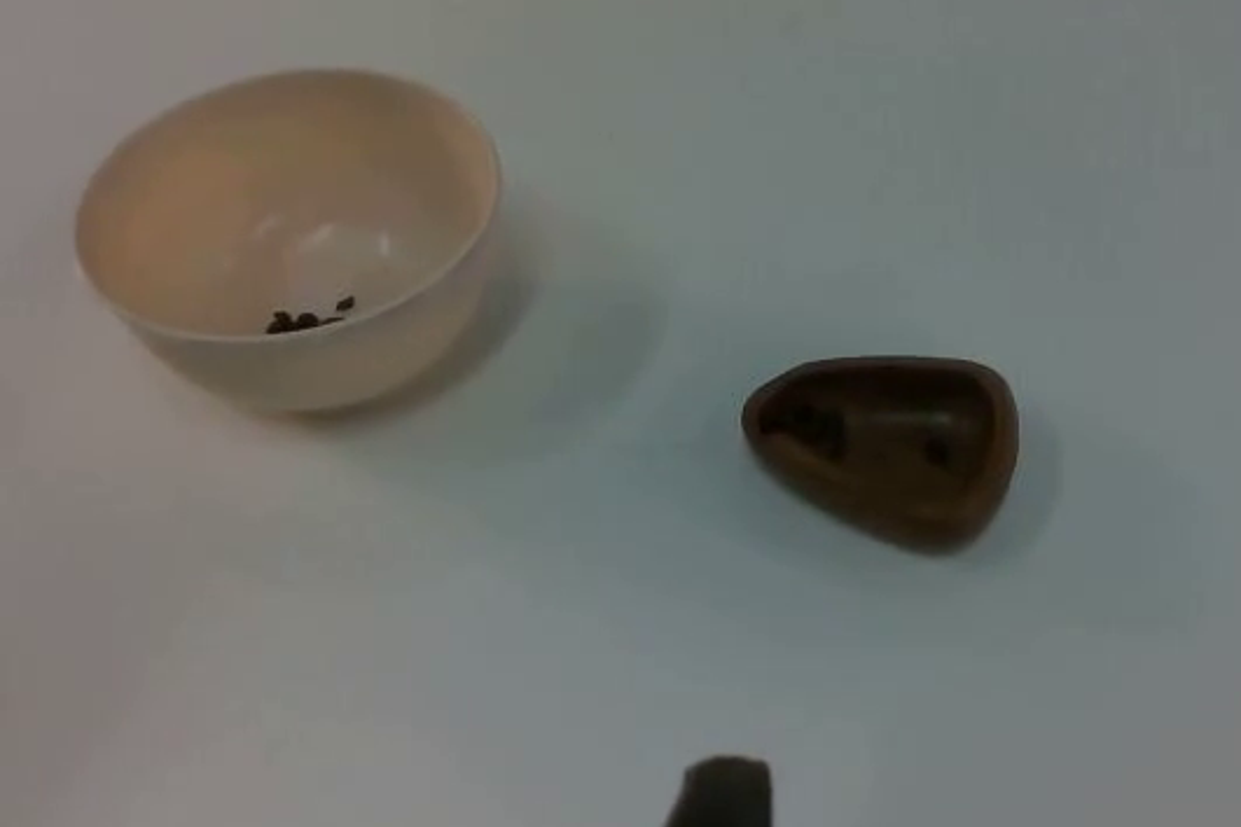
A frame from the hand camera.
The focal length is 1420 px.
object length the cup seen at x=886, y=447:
3.5 inches
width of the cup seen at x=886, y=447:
2.5 inches
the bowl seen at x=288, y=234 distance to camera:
22.1 inches
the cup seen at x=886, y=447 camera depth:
19.5 inches
